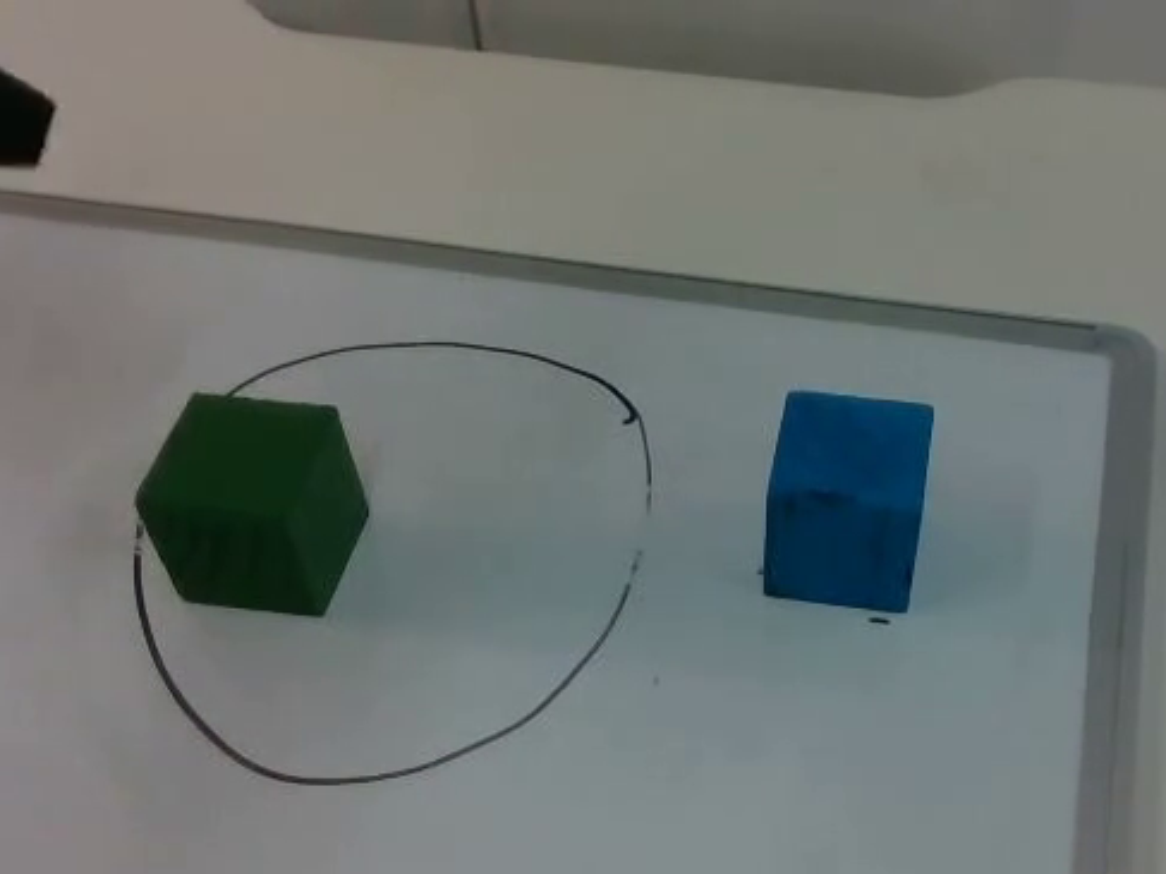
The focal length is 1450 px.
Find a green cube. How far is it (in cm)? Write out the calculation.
Location: (252, 508)
Edge pixels: (137, 493), (366, 515)
Size in pixels = √((366 − 137)² + (515 − 493)²) = 230 px
Actual size ≈ 7.5 cm
Distance from the camera = focal length × actual size ÷ size in pixels = 1450 × 7.5 ÷ 230 = 47.3 cm
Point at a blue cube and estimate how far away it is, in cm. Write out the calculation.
Location: (848, 465)
Edge pixels: (832, 605), (857, 398)
Size in pixels = √((857 − 832)² + (605 − 398)²) = 209 px
Actual size ≈ 6.8 cm
Distance from the camera = focal length × actual size ÷ size in pixels = 1450 × 6.8 ÷ 209 = 47.2 cm
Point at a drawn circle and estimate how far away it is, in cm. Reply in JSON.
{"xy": [503, 456], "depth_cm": 53.4}
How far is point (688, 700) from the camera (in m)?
0.46
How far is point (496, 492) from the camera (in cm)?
52.1
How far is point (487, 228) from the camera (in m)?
0.63
